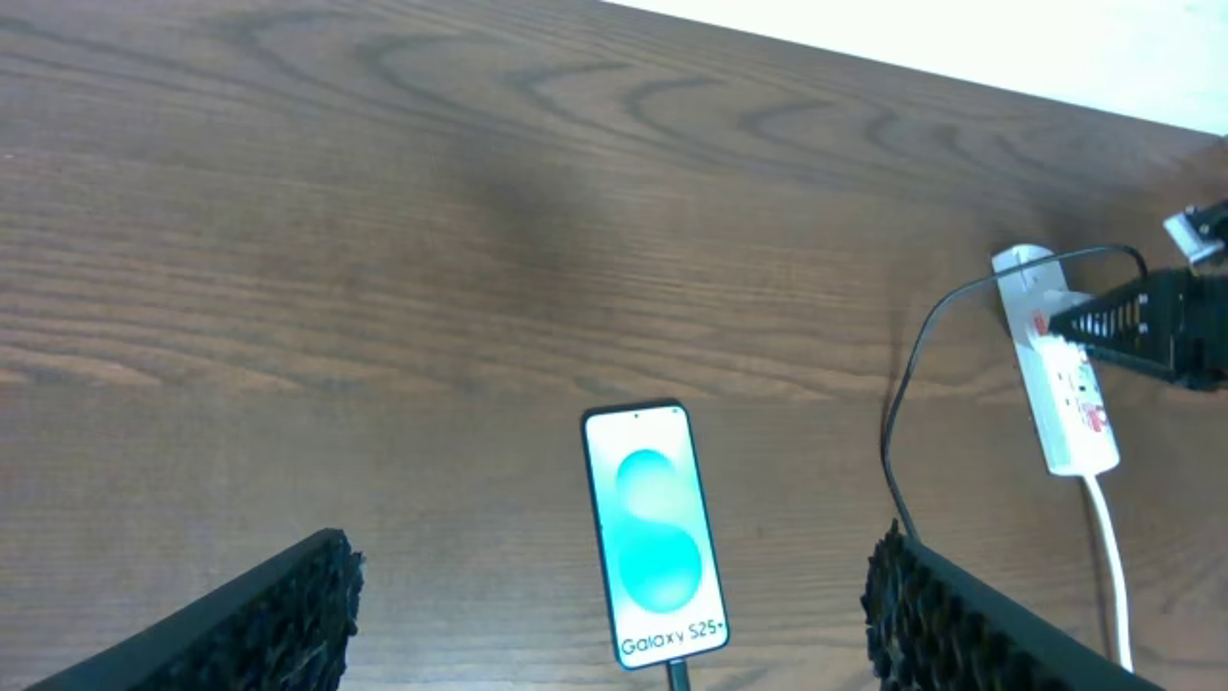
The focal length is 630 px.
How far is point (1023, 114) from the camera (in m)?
0.673
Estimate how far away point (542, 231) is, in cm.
45.0
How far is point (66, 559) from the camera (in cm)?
31.2
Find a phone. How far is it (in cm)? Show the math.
Position in the image: (649, 511)
Endpoints: (599, 541), (709, 524)
Size in the image = √((709 − 599)² + (541 − 524)²) = 111 px
Actual size ≈ 7.5 cm
Depth = focal length × actual size ÷ size in the image = 630 × 7.5 ÷ 111 = 42.6 cm
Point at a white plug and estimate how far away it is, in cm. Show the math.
Position in the image: (1060, 375)
Endpoints: (1036, 268), (1088, 475)
Size in the image = √((1088 − 1036)² + (475 − 268)²) = 213 px
Actual size ≈ 18.2 cm
Depth = focal length × actual size ÷ size in the image = 630 × 18.2 ÷ 213 = 53.8 cm
